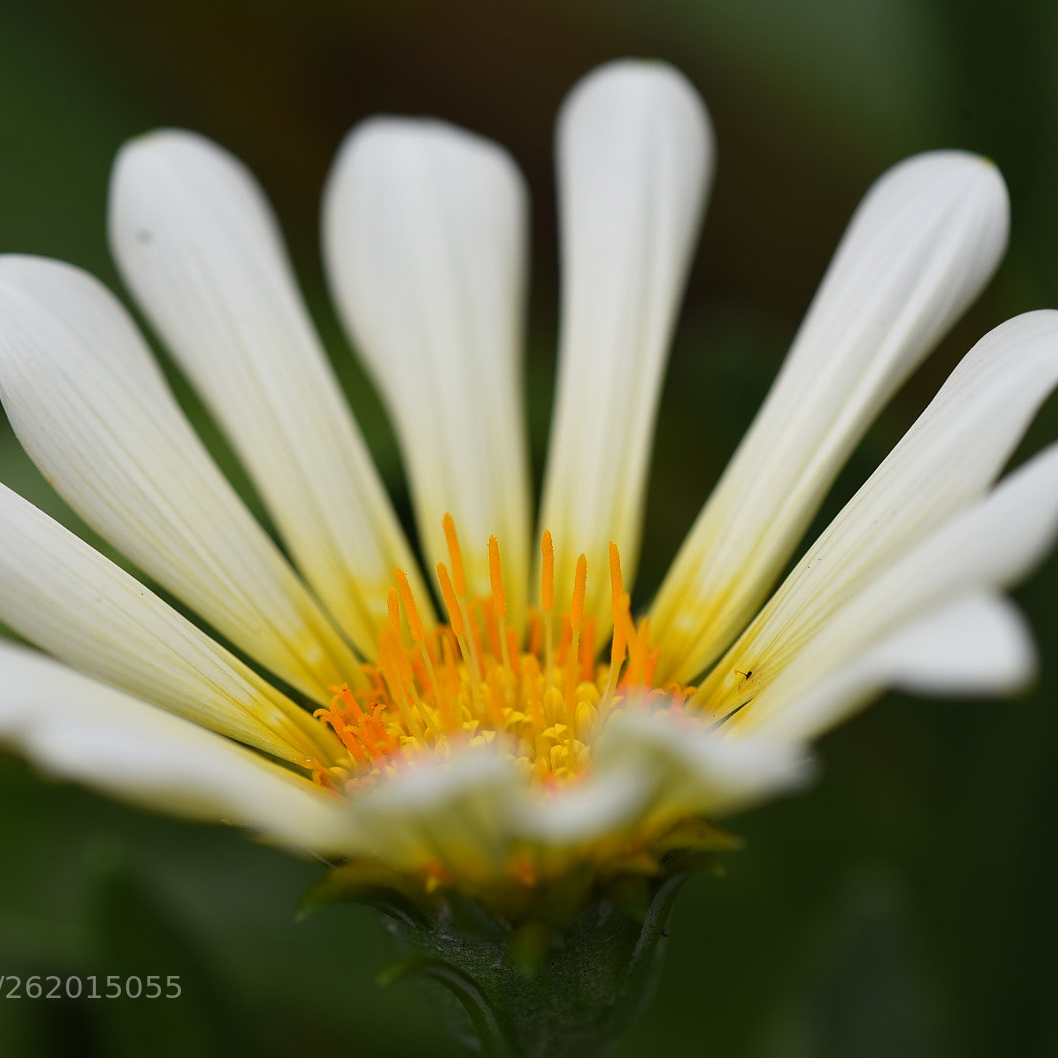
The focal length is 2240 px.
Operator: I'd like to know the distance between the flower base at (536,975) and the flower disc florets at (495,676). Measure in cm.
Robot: 2 cm
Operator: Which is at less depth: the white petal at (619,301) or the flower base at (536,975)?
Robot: the flower base
